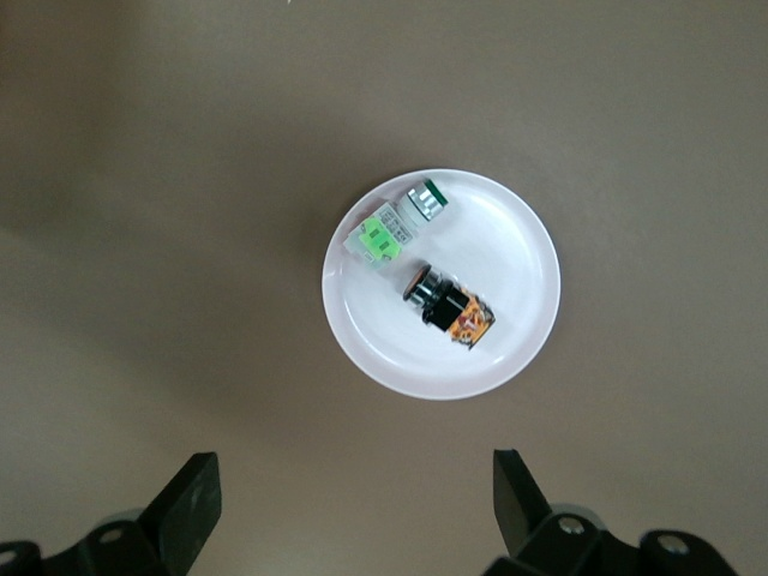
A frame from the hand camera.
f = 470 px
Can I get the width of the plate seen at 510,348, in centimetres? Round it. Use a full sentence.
To fit around the plate seen at 510,348, the fingers should spread 19 centimetres.
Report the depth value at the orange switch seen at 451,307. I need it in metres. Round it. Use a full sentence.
Along the camera's viewing axis, the orange switch seen at 451,307 is 0.35 metres out.
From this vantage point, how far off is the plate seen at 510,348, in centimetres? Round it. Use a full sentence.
In camera coordinates, the plate seen at 510,348 has a depth of 38 centimetres.
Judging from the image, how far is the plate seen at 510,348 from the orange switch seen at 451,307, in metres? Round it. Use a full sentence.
The plate seen at 510,348 and the orange switch seen at 451,307 sit about 0.07 metres from each other.
